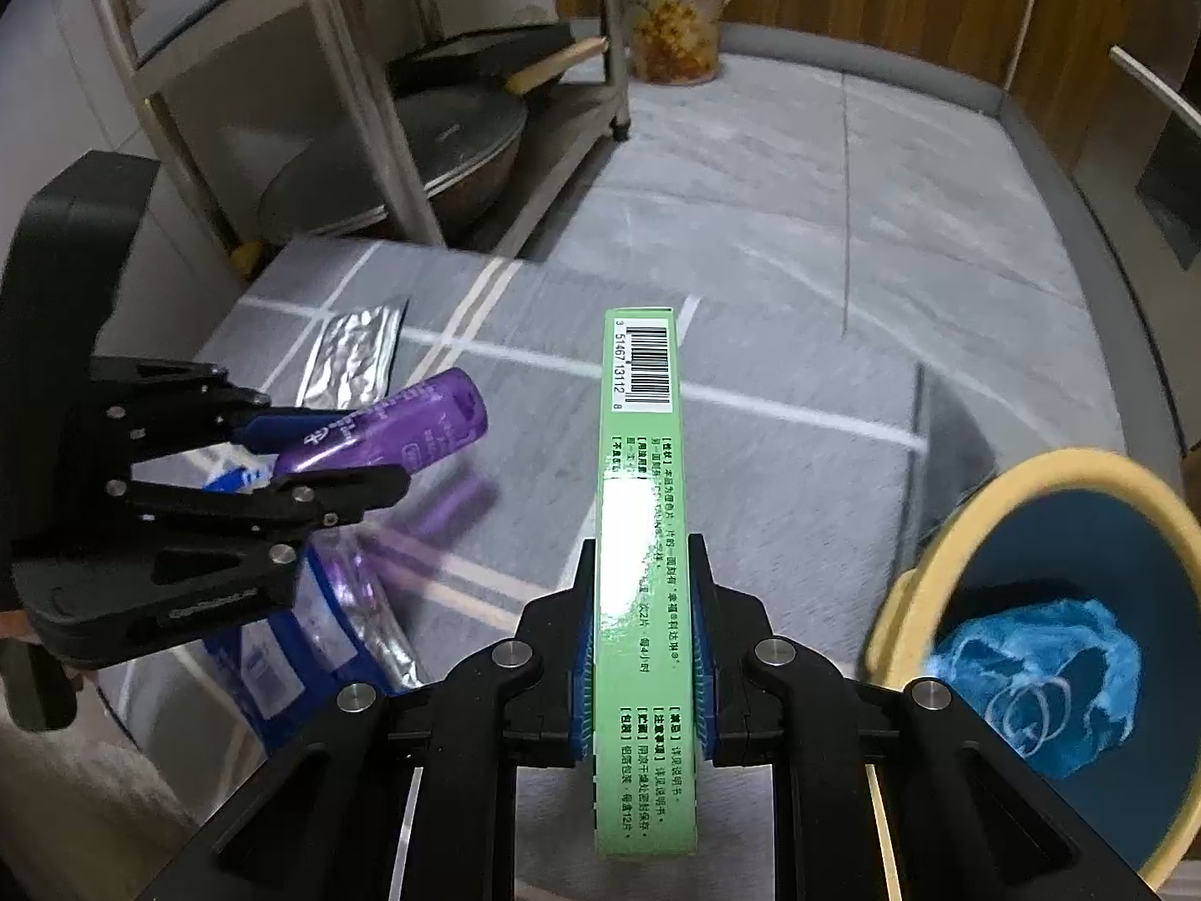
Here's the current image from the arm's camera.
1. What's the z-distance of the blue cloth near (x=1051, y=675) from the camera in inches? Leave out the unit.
9.1
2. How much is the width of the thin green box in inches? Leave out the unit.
0.7
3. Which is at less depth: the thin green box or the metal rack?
thin green box
